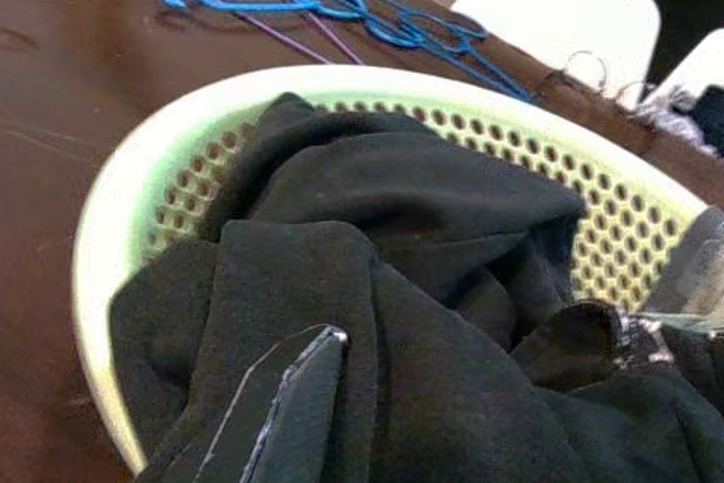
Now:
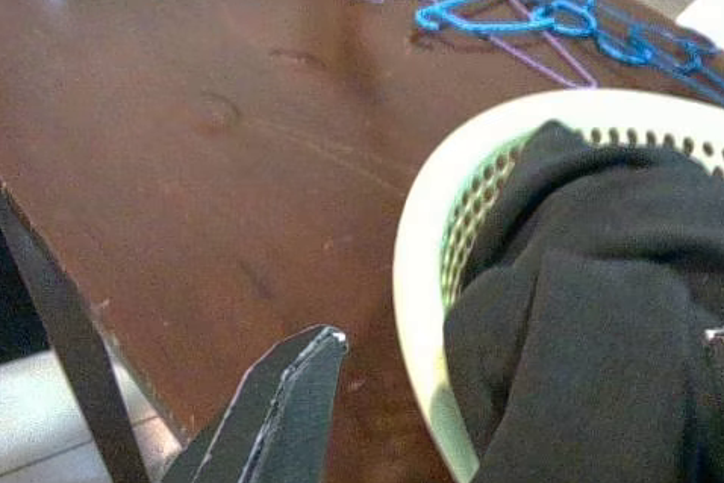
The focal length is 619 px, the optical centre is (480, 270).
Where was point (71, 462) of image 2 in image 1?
out of view
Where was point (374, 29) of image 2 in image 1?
[106, 6]
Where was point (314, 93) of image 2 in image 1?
[25, 75]
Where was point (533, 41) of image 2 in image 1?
[298, 24]
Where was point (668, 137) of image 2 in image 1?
[415, 110]
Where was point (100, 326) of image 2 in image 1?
out of view
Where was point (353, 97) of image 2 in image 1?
[79, 80]
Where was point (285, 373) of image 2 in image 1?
on the gripper
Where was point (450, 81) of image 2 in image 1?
[202, 63]
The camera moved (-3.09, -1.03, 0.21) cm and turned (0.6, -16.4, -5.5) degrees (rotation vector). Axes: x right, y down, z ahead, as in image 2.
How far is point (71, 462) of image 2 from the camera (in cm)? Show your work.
Match in image 1: out of view, so can't triangulate
Estimated depth ~ 88.0 cm
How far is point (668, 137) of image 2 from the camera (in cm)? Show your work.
Match in image 1: (415, 110)
Lens distortion: small
Without the rotation = (415, 110) rotated by (-0.6, 16.4, 5.5) degrees = (609, 118)
Shift in x = 609 - 668 = -59 px
Pixels from centre = 609 - 480 = 129 px
Depth = (focal length * move right - pixels from centre * move ahead) / shift = (619 * (-3.09) - 129 * 0.21) / (-59) = (-1912.71 - 27.09) / (-59) = -1939.8 / (-59) = 32.9 cm
